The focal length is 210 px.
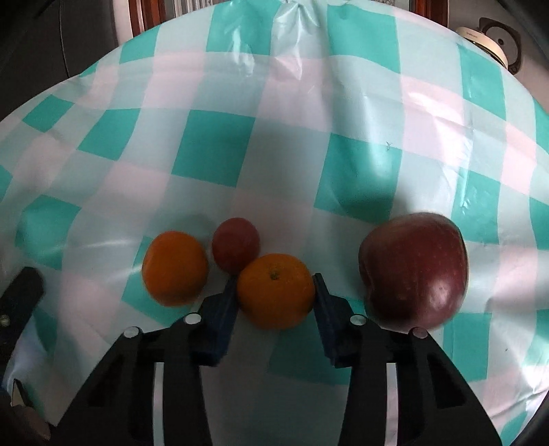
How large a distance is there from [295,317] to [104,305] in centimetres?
14.6

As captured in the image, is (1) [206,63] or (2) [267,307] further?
(1) [206,63]

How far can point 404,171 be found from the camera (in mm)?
127

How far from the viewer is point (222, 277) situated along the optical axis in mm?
134

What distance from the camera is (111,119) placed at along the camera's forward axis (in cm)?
14.8

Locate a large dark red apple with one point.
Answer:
[415,270]

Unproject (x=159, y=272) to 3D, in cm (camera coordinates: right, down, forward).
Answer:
(-6.3, 2.5, 10.0)

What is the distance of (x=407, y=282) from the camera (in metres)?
0.082

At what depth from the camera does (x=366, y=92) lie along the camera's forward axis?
11.2cm

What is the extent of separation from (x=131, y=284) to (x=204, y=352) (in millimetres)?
107

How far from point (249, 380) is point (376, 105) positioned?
0.619ft

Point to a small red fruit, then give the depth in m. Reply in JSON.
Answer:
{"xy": [235, 245], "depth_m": 0.120}

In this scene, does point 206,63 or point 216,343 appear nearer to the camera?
point 216,343

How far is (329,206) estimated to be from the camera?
151mm

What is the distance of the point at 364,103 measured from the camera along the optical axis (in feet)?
0.378

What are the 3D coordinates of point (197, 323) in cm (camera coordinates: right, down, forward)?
(-3.1, 3.8, 7.3)

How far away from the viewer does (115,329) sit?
0.105 metres

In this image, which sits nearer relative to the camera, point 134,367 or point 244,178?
point 134,367

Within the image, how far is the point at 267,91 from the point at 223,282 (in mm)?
144
